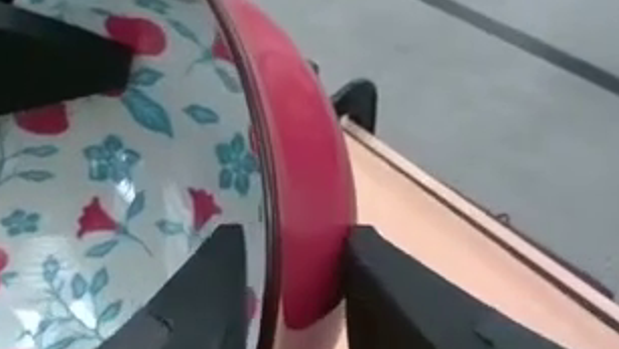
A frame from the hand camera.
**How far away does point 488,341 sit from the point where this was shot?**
0.07 meters.

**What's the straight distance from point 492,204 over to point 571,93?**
0.52 meters.

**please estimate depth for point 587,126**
1.86 meters.

